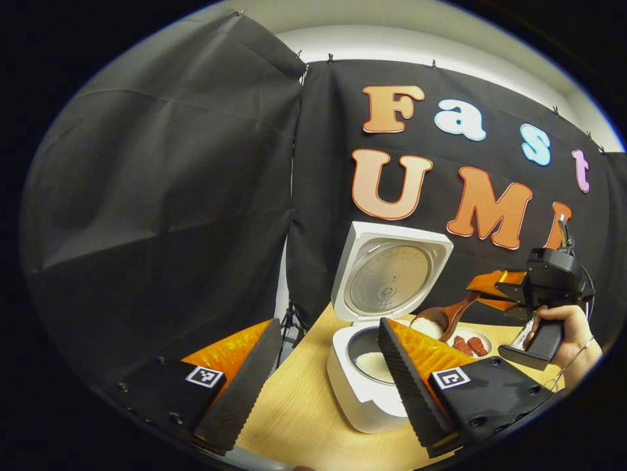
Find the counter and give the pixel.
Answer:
(297, 418)

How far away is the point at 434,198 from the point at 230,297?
87.5 centimetres

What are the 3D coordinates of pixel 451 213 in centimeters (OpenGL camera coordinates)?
(52.8, 9.8, -67.2)

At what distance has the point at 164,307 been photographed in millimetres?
427

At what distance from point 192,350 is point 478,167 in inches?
50.61

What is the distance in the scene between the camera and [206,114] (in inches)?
17.23

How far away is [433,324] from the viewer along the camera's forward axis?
0.978ft

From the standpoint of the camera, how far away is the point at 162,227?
41.0 centimetres

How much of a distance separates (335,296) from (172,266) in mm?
419

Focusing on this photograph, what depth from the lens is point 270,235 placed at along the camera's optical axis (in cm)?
87.7

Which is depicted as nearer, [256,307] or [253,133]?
[253,133]

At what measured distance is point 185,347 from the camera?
47.9cm

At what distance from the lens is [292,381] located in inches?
14.88

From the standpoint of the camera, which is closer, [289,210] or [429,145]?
[429,145]

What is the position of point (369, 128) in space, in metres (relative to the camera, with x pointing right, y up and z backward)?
(0.238, 0.532, -0.779)

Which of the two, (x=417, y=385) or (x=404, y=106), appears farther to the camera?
(x=404, y=106)

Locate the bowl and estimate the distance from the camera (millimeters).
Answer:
(473, 341), 479 millimeters

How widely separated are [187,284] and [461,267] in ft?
3.163

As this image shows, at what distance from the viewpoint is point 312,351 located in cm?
50.3
